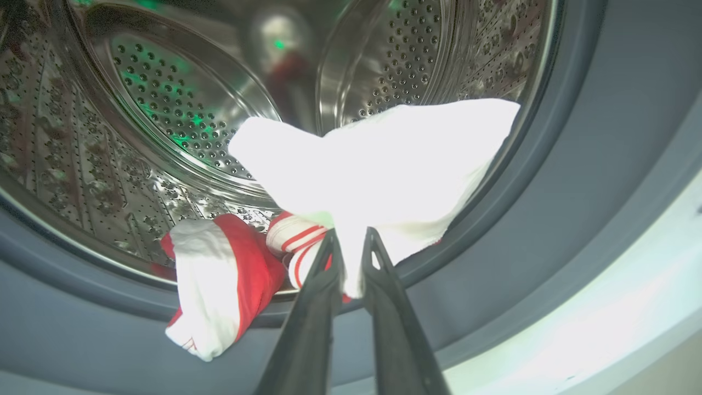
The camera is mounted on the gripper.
From where the picture was taken, the surface at (x=596, y=374) is about 151 millimeters away.
The surface at (x=157, y=380) lies at roughly 160 millimeters from the camera.
The surface at (x=235, y=371) is at a depth of 183 millimeters.
